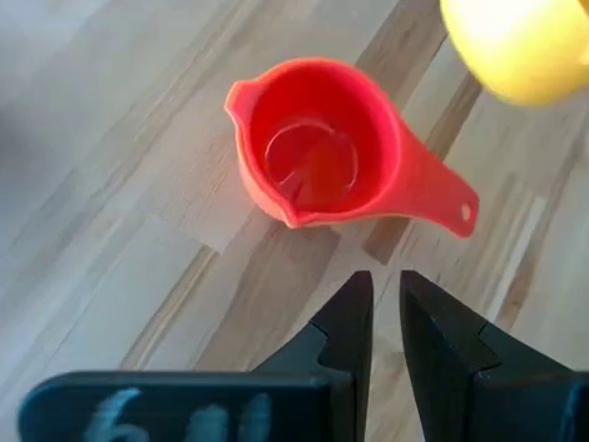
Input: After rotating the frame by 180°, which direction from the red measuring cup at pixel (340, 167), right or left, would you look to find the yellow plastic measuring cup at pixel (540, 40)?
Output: left
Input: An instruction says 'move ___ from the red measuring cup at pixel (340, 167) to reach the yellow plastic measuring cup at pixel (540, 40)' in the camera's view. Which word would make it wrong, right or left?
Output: left
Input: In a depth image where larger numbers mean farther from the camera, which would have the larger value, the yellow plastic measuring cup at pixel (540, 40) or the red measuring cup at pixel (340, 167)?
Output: the red measuring cup
